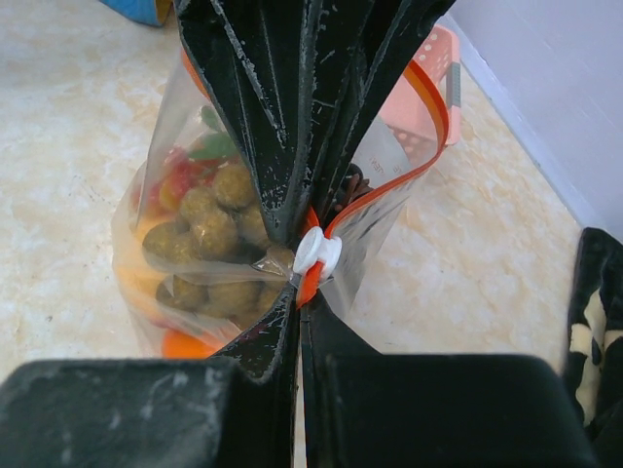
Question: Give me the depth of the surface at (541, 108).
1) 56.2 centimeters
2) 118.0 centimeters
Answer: 1)

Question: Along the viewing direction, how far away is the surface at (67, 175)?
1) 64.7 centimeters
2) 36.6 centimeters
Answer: 2)

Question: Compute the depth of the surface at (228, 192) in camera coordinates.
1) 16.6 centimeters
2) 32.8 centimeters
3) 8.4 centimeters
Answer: 1)

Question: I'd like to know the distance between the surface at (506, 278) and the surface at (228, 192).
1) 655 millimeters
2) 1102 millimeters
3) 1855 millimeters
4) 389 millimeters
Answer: 4)

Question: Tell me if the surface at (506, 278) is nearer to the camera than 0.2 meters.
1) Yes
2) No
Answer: 2)

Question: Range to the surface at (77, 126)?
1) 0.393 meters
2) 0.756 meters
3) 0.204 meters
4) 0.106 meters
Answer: 1)

